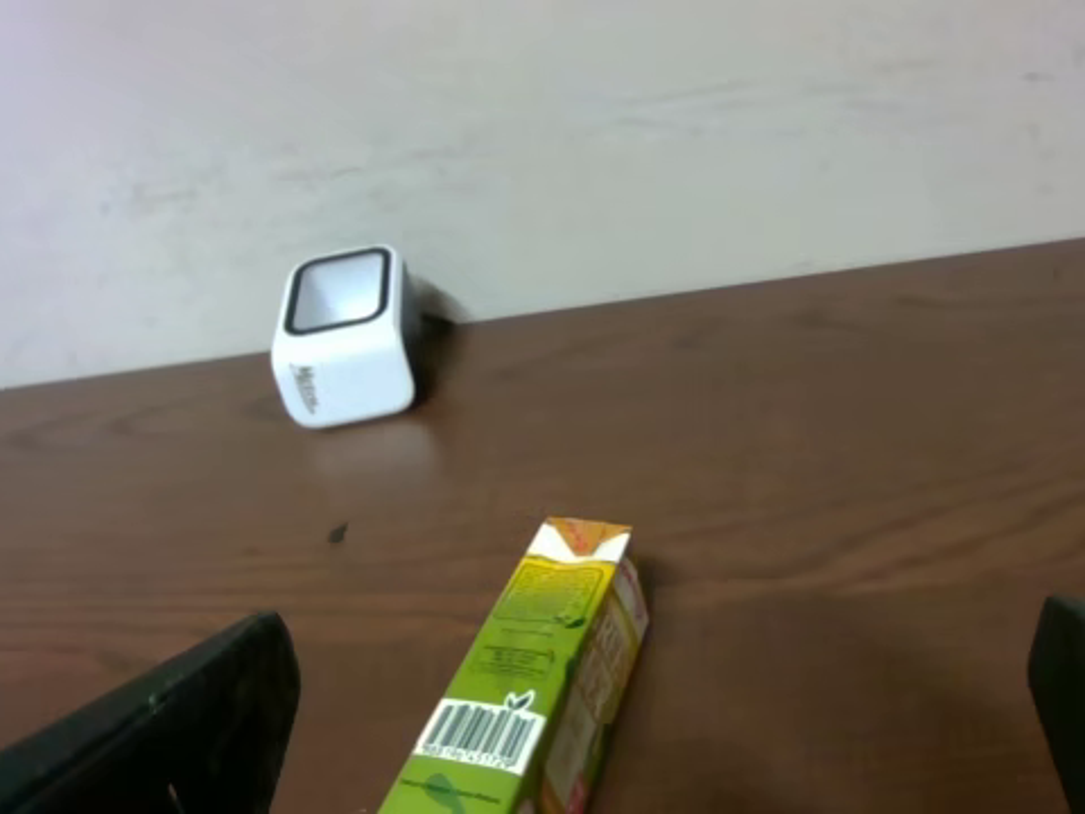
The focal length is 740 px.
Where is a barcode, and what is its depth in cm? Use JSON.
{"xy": [478, 733], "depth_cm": 21.8}
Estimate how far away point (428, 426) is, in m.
0.493
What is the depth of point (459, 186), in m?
0.573
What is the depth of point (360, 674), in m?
0.318
